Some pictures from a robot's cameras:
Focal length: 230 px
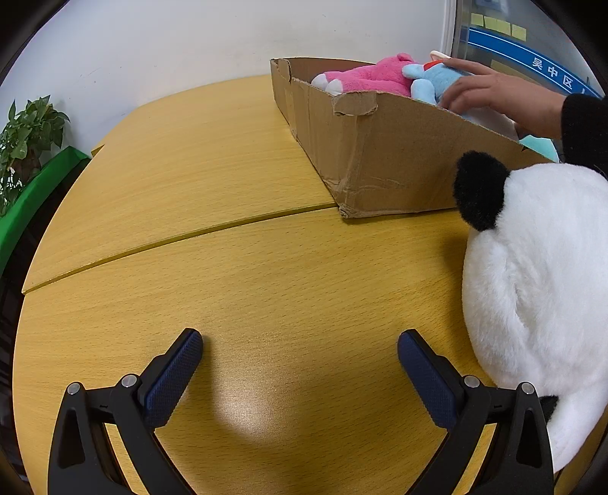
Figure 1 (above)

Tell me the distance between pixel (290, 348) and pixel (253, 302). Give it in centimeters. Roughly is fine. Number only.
3
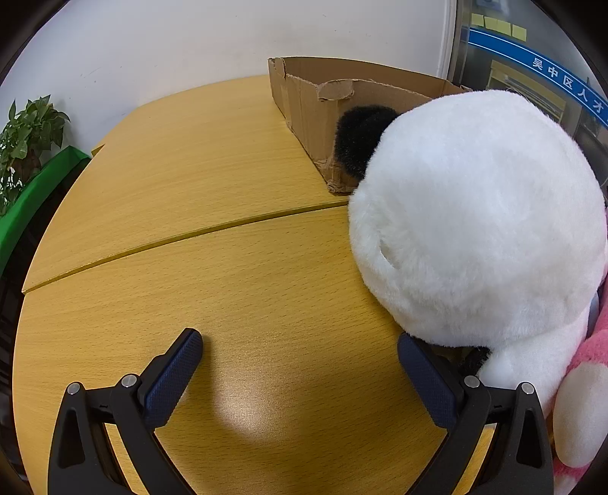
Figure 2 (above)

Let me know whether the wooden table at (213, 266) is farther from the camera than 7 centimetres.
yes
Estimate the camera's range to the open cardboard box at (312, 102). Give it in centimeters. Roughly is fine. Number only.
14
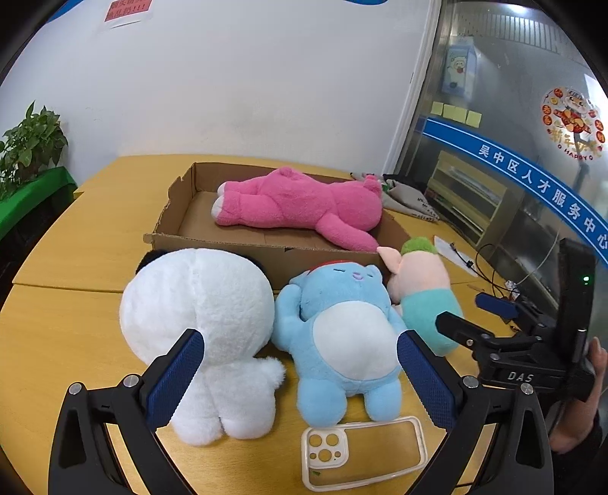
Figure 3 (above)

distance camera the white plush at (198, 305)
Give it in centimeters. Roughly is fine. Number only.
16
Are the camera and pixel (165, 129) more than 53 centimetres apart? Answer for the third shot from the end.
no
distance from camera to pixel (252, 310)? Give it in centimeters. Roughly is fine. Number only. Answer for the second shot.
12
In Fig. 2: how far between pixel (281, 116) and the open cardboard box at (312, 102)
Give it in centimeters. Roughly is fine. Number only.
17
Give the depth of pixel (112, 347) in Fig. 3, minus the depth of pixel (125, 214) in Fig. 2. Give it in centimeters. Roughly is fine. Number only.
3
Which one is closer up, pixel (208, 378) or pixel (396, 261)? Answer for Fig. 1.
pixel (208, 378)
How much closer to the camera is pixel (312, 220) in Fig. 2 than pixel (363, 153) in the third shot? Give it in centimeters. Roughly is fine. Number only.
88
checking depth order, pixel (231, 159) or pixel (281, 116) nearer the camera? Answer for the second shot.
pixel (231, 159)
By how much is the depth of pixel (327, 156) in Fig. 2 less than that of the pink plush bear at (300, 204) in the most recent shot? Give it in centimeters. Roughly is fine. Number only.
27
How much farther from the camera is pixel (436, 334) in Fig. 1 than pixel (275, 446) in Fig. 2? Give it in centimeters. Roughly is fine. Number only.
3
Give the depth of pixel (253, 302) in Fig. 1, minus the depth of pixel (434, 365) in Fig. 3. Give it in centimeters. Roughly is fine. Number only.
5
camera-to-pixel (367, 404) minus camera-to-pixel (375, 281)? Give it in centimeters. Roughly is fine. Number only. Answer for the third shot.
-7
